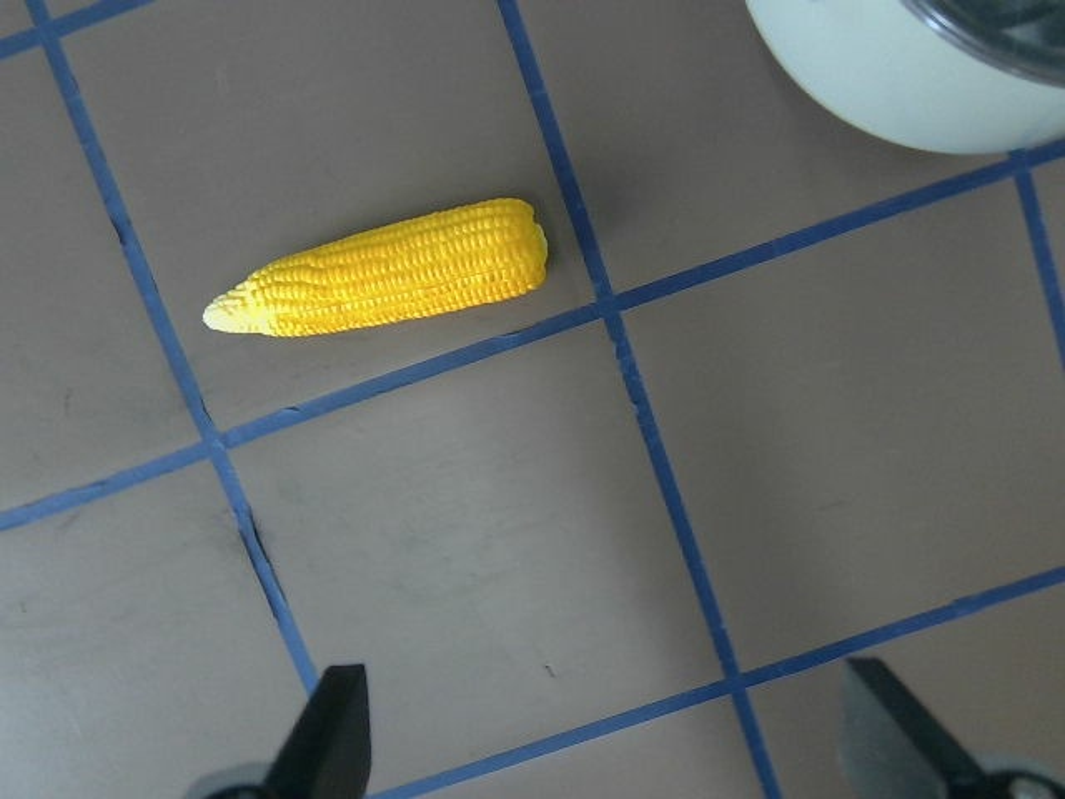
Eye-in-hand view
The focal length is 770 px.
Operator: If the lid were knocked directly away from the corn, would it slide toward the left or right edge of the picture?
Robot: right
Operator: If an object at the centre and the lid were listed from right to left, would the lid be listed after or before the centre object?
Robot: before
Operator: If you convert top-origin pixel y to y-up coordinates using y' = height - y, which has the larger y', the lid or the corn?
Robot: the lid
